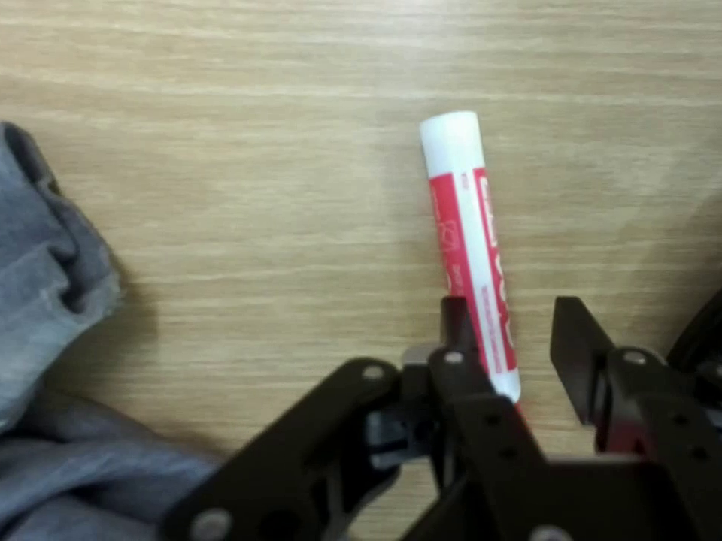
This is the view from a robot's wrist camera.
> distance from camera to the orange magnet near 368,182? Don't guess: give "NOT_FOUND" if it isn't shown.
NOT_FOUND
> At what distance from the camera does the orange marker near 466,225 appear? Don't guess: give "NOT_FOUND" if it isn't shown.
168 millimeters.
